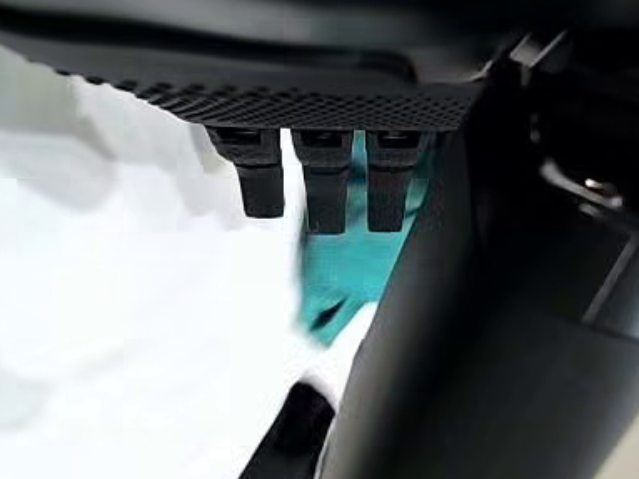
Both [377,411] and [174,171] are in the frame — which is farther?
[174,171]

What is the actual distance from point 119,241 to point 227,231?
65 millimetres

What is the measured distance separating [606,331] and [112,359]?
211 millimetres

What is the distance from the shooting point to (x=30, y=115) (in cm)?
15.2

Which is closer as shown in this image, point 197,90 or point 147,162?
point 197,90

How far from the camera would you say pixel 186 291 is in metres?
0.244

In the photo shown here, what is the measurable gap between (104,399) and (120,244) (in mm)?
78

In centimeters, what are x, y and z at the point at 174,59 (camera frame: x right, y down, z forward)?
(-1.8, -2.2, 6.3)

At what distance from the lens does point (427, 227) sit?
6.5cm

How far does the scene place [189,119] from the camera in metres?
0.091

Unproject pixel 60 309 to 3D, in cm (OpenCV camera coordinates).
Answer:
(-9.1, 2.5, 18.9)

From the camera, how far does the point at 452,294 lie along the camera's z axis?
0.194 feet

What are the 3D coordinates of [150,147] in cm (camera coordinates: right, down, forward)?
(-6.0, -3.3, 18.8)

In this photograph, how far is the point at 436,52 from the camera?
5.6 centimetres

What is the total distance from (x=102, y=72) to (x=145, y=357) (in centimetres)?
19.6

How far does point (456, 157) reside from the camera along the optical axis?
2.35 inches

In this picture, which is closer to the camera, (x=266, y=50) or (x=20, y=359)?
(x=266, y=50)

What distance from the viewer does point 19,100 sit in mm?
148

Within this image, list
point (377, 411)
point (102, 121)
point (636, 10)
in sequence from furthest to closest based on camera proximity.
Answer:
point (102, 121) → point (377, 411) → point (636, 10)

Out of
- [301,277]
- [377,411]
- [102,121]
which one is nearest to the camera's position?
[377,411]

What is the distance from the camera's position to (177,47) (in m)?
0.060

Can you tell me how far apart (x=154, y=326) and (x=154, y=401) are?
5.1 cm

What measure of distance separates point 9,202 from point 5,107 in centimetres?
2.8
